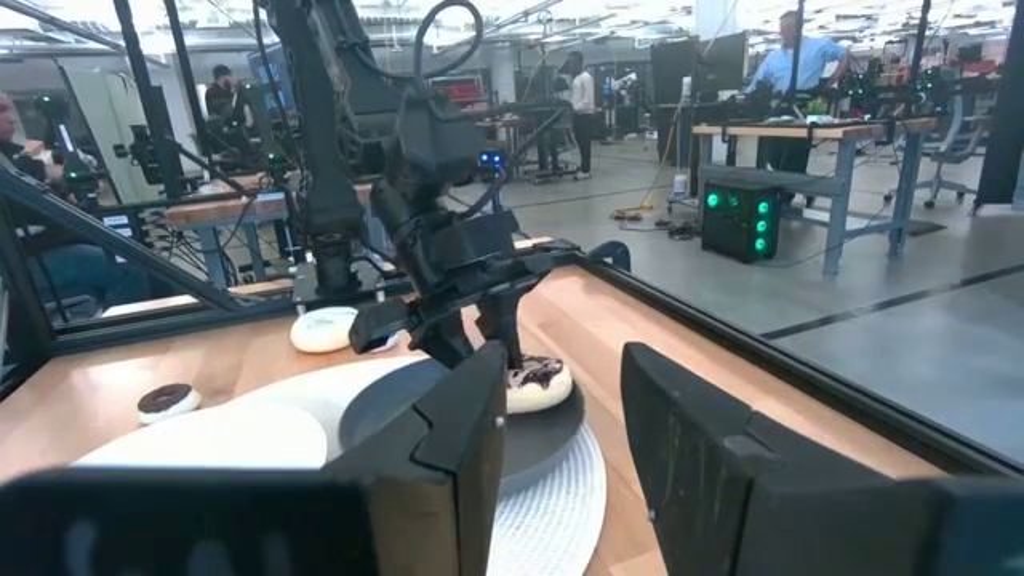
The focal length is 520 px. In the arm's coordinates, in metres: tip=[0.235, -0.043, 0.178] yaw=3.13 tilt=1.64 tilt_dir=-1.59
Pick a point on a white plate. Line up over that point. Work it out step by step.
White plate: pixel (253, 434)
Where the gripper would land: below the image
Error right in the image ≈ -0.219 m
Error up in the image ≈ 0.247 m
Image right, in the arm's axes = (cos(yaw), sin(yaw)) = (cos(3.13), sin(3.13)) = (-1.000, 0.012)
Image up, in the arm's axes = (-sin(yaw), cos(yaw)) = (-0.012, -1.000)
Move = error right · image right + error up · image up = -0.219 · (-1.000, 0.012) + 0.247 · (-0.012, -1.000) = (0.216, -0.250) m
Target = tip + move = (0.235, -0.043) + (0.216, -0.250) = (0.451, -0.293) m
Length of the move = √(0.216² + (-0.250)²) = 0.330 m
Lined up already (within 0.02 m)? 0.330 ≥ 0.02, so no
